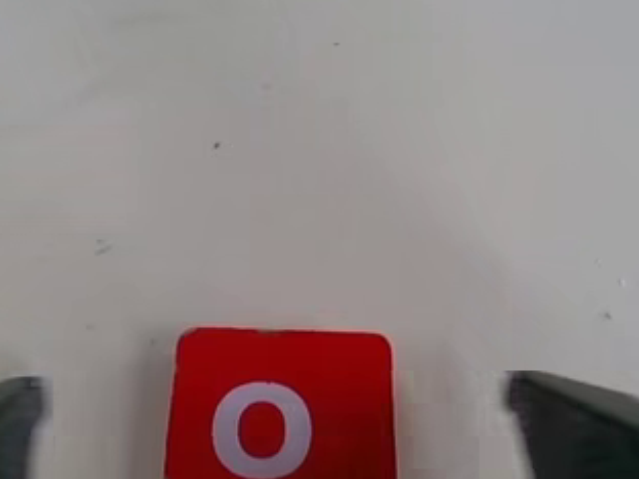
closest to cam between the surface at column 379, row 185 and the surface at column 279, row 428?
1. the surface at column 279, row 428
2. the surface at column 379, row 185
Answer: 1.
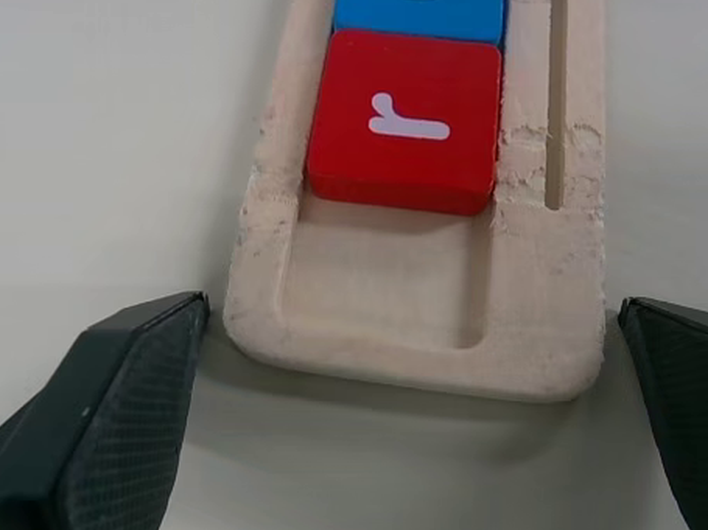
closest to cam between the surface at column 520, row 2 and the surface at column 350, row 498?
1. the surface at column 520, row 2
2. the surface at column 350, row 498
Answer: 2.
